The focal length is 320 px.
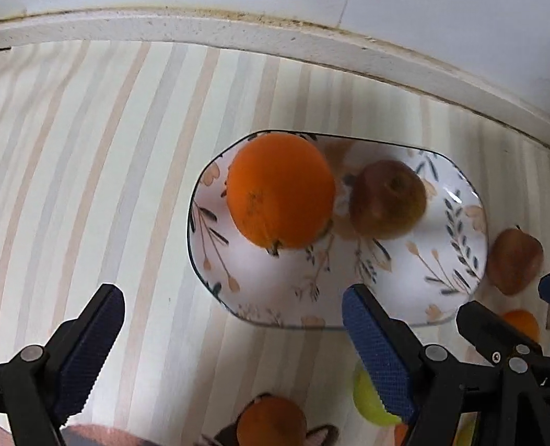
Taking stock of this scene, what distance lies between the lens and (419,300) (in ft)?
0.862

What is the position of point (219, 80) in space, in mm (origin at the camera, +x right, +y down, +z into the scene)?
(-53, -142, 293)

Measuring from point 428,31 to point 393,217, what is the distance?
18.8 cm

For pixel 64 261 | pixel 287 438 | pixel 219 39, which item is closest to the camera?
pixel 287 438

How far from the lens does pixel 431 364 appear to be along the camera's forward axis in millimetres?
70

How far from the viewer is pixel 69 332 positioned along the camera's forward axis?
0.245 ft

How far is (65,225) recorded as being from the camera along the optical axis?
249 millimetres

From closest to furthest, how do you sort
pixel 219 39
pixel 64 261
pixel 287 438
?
pixel 287 438, pixel 64 261, pixel 219 39

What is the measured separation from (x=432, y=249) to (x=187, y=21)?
12.77 inches

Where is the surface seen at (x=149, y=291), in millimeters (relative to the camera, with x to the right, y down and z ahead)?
(-103, 59, 250)

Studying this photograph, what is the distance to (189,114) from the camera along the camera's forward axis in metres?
0.283

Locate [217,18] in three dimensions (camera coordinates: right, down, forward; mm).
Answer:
(-50, -198, 261)

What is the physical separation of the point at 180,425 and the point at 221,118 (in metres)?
0.284

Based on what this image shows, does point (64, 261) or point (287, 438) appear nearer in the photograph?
point (287, 438)

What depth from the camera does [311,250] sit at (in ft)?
0.867

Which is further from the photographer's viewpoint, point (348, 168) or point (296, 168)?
point (348, 168)

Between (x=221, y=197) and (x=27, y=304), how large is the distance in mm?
215

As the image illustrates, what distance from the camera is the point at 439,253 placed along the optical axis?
0.905 ft

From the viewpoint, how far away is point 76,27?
26.2cm

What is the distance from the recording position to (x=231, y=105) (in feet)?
0.948

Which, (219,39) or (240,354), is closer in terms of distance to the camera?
(240,354)

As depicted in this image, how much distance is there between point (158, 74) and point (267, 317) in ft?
0.838

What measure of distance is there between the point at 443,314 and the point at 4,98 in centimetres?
52.7
